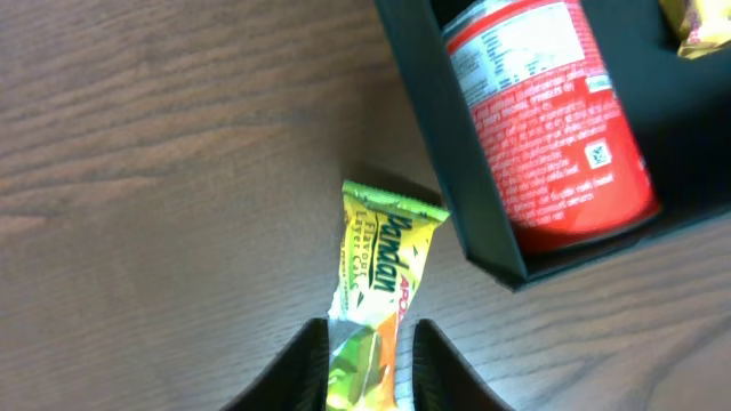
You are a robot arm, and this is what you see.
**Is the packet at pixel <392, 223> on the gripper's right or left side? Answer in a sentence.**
To bring the tool in line with the packet at pixel <392, 223>, nudge it right.

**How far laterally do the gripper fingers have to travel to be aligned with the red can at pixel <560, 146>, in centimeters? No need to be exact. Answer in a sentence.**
The side-to-side move that centers the gripper on the red can at pixel <560, 146> is 7 centimeters to the right.

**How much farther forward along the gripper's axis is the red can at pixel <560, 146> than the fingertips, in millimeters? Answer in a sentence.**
Projected onto the approach axis, the distance from the fingertips to the red can at pixel <560, 146> comes to 62 millimeters.

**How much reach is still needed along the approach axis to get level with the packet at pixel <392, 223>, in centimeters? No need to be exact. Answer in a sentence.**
The gripper's remaining advance to be level with the packet at pixel <392, 223> is 10 centimeters.

